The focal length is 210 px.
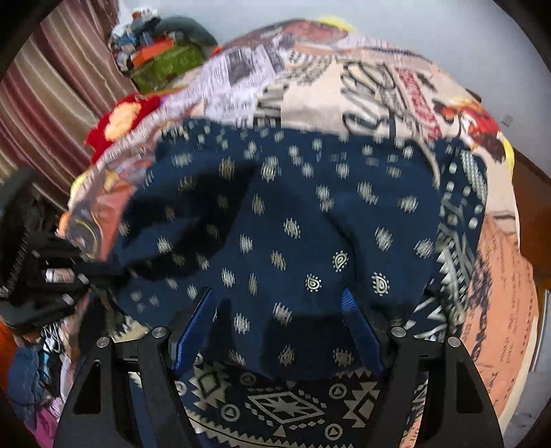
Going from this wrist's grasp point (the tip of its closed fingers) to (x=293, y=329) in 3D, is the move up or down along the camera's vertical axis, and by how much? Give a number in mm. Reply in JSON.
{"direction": "down", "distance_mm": 21}

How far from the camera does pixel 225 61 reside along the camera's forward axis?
1.394 ft

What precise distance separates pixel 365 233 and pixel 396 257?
0.92 inches

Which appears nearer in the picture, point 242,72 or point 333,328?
point 333,328

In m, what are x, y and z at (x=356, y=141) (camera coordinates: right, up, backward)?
(0.073, 0.085, -0.174)

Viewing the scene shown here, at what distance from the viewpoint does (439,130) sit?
0.697 ft

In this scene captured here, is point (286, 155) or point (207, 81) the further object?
point (207, 81)

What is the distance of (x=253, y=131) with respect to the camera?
22.4cm

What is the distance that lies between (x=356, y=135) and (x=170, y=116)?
16.27 inches

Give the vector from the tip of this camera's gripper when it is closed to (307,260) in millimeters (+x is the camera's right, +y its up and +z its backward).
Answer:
(17, 19, -1)

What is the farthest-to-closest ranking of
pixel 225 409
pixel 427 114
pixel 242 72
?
pixel 242 72 → pixel 427 114 → pixel 225 409

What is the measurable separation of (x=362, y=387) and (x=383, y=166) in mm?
160

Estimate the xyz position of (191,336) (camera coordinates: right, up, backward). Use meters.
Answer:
(-0.035, -0.043, -0.074)

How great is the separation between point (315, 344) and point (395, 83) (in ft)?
1.215

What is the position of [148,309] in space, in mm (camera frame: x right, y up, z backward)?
(-107, -63, -142)

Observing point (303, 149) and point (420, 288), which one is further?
point (303, 149)

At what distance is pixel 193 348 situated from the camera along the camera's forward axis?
2.86 inches

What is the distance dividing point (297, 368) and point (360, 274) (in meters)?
0.069

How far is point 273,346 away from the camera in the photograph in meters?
0.116

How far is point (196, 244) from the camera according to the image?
154 mm

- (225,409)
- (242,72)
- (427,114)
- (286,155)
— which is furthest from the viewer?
(242,72)

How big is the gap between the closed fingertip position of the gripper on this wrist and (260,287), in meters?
0.013

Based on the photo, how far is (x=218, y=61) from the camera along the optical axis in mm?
433

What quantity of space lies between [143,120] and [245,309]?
1.731 ft

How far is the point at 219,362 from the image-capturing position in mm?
127

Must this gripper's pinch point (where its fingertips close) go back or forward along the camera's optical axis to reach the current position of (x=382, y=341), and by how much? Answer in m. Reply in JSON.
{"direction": "back", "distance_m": 0.065}

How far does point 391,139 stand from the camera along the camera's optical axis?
0.165 metres
